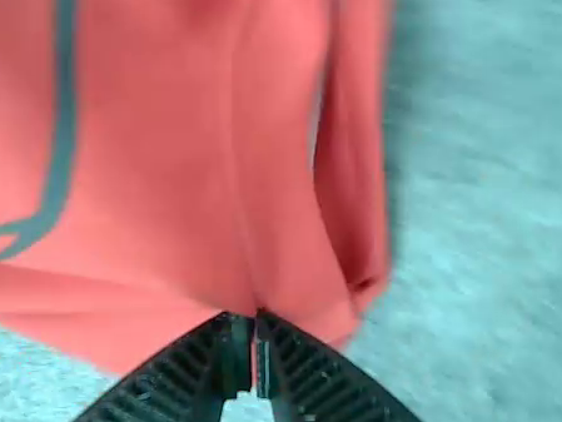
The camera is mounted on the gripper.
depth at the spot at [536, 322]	184mm
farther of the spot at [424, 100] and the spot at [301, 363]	The spot at [424, 100]
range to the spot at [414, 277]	181mm
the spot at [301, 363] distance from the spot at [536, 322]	109mm
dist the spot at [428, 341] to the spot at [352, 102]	84mm
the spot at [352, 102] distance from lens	156mm
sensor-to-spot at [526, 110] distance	165mm
